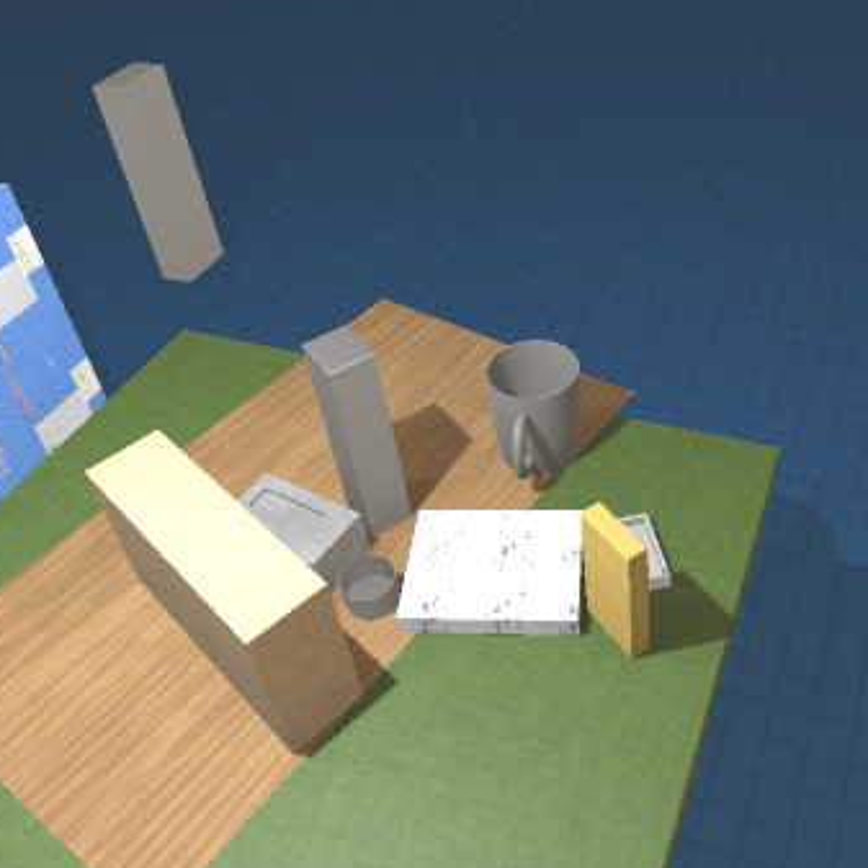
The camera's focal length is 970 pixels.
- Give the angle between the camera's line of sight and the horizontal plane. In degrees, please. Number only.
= 42
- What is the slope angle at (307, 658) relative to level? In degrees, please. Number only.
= 90
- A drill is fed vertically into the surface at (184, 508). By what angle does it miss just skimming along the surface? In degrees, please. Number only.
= 90
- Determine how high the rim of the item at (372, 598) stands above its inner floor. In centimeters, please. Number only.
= 2.2
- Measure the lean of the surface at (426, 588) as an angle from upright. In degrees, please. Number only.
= 90
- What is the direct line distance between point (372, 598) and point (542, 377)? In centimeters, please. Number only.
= 26.3
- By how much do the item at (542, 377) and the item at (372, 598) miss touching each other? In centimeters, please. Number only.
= 12.8
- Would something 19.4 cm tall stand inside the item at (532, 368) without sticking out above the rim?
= no
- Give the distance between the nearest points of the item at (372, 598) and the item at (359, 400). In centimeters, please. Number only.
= 4.2
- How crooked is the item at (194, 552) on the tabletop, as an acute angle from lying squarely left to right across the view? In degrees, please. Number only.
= 49
